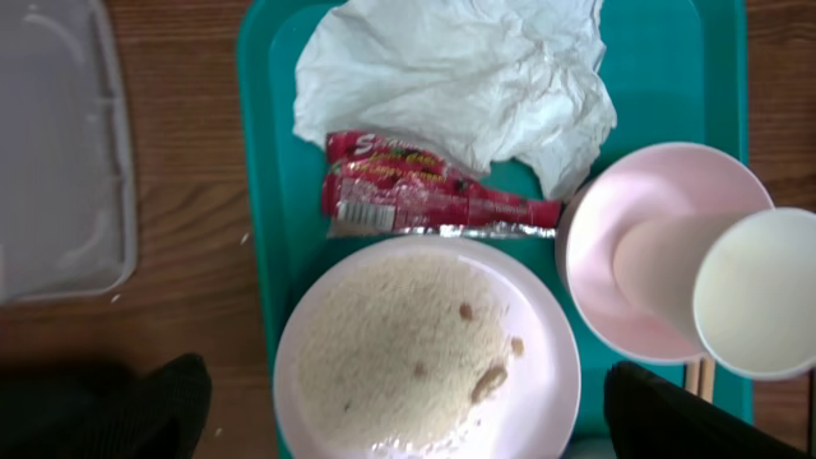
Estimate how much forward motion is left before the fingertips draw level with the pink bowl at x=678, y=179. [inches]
The pink bowl at x=678, y=179 is 5.7 inches ahead.
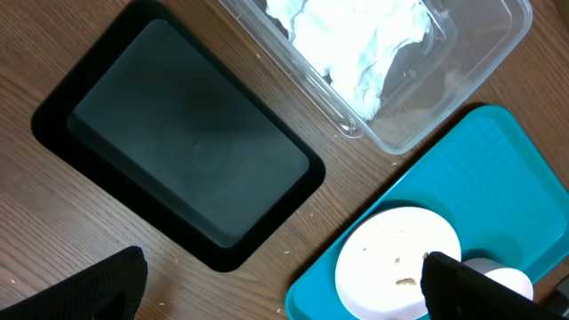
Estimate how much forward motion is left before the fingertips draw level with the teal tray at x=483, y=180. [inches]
The teal tray at x=483, y=180 is 11.4 inches ahead.
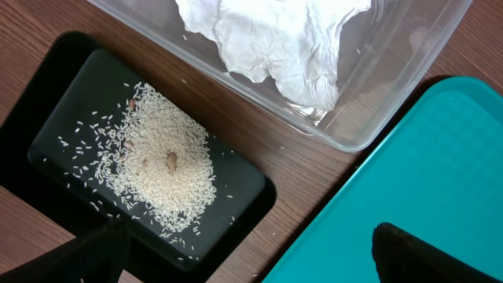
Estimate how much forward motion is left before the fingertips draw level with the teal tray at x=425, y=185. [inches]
The teal tray at x=425, y=185 is 7.2 inches ahead.
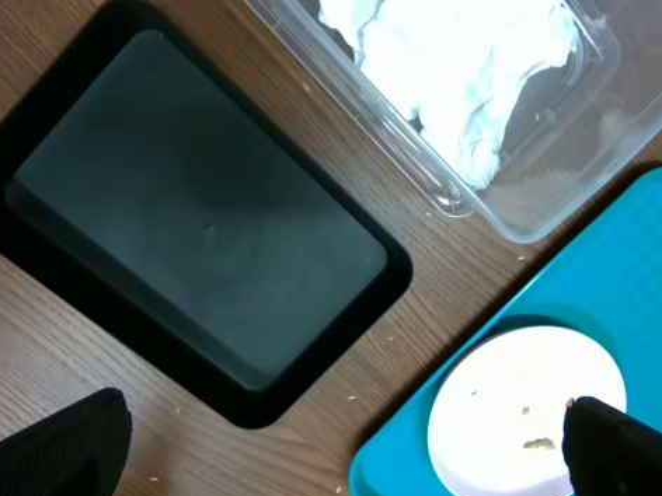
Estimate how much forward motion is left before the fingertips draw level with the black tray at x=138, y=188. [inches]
The black tray at x=138, y=188 is 9.8 inches ahead.
